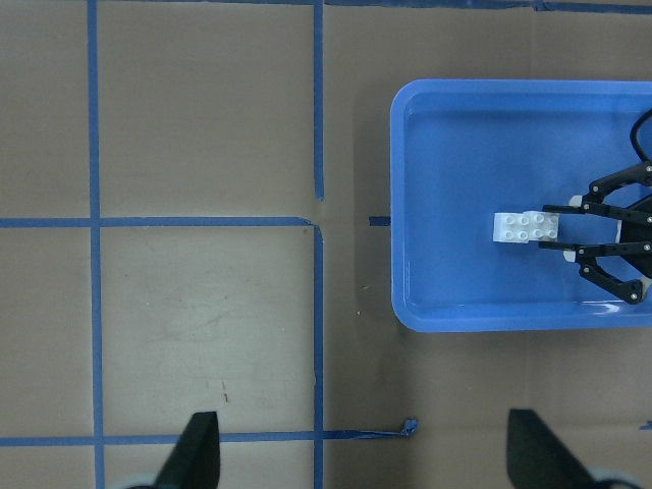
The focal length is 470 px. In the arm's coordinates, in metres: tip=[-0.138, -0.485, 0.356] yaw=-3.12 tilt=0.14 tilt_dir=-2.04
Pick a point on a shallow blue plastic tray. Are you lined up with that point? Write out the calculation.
Shallow blue plastic tray: at (483, 148)
Spot straight below the gripper: (321, 300)
Error right in the picture ≈ 0.184 m
Error up in the picture ≈ 0.166 m
Picture right, in the arm's axes = (cos(yaw), sin(yaw)) = (cos(-3.12), sin(-3.12)) = (-1.000, -0.022)
Picture up, in the arm's axes = (-sin(yaw), cos(yaw)) = (0.022, -1.000)
Move = error right · picture right + error up · picture up = 0.184 · (-1.000, -0.022) + 0.166 · (0.022, -1.000) = (-0.180, -0.170) m
Goal = tip + move = (-0.138, -0.485) + (-0.180, -0.170) = (-0.318, -0.655) m
Distance to move = √((-0.180)² + (-0.170)²) = 0.248 m
Lined up (within 0.02 m)? 0.248 ≥ 0.02, so no
